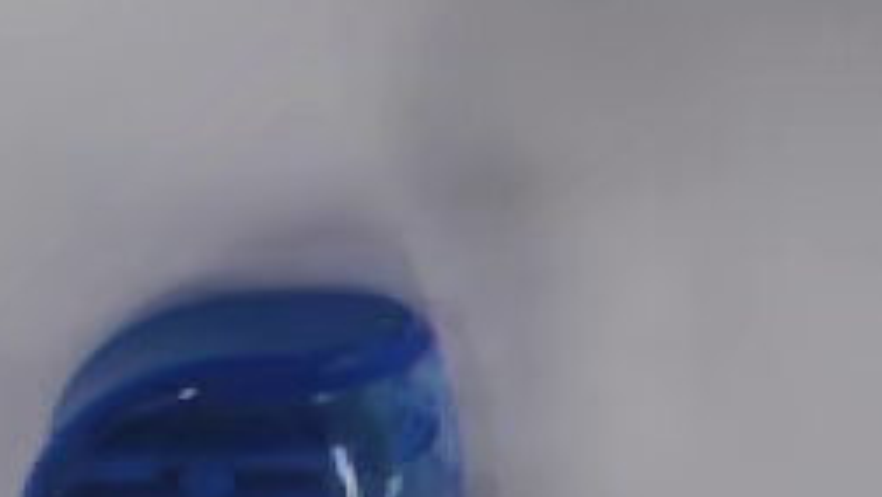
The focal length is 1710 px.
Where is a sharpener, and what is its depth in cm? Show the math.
Pixel: (239, 491)
Edge pixels: (26, 493), (463, 493)
Span in pixels = 463 - 26 = 437 px
Physical span: about 4.0 cm
Distance = focal length * physical span / span in pixels = 1710 * 4.0 / 437 = 15.7 cm
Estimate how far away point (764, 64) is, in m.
0.16
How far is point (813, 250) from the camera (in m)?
0.16
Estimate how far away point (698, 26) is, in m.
0.16
